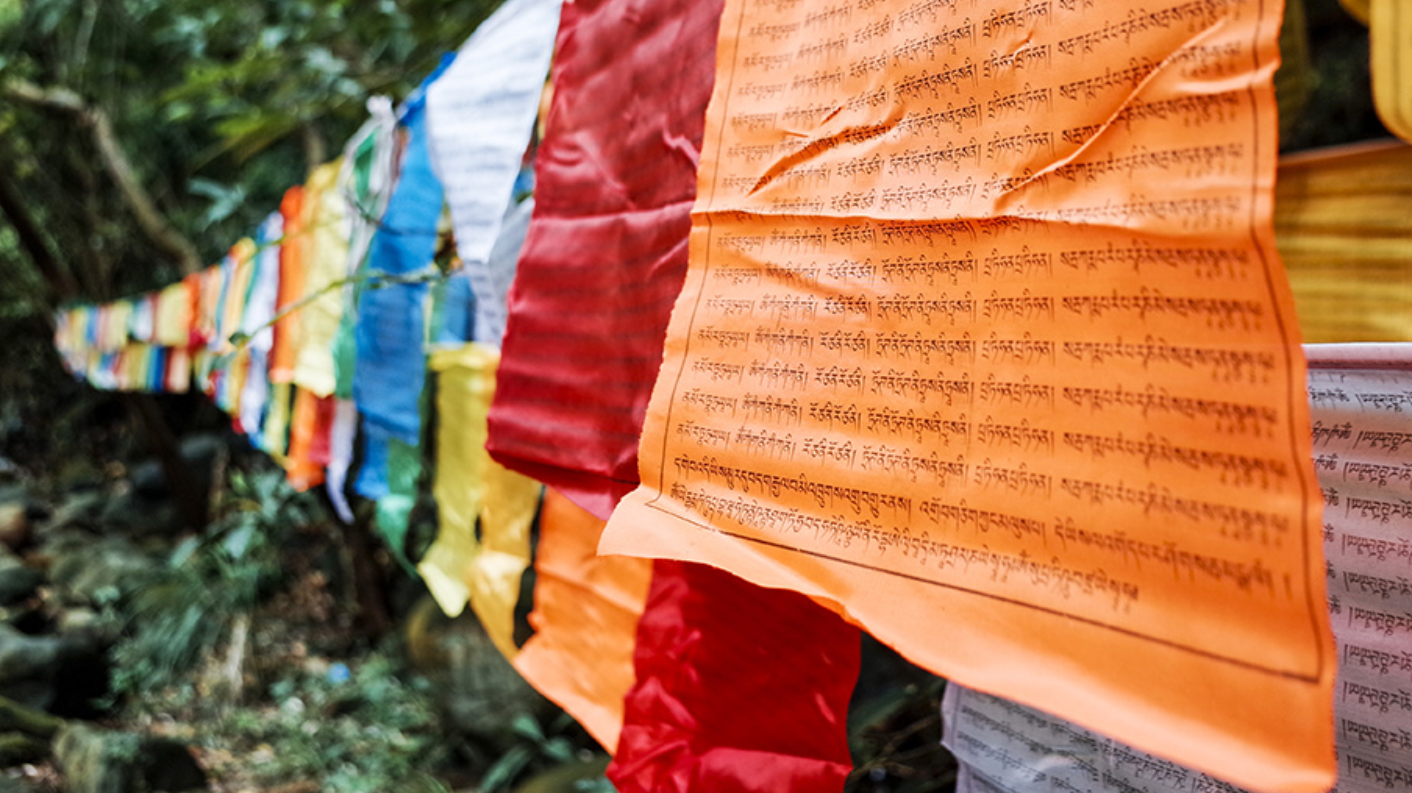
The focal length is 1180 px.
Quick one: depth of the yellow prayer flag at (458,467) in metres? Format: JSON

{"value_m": 0.891}

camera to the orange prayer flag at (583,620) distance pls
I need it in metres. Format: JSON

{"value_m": 0.734}

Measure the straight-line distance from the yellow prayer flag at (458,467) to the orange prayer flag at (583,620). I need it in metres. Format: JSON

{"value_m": 0.208}

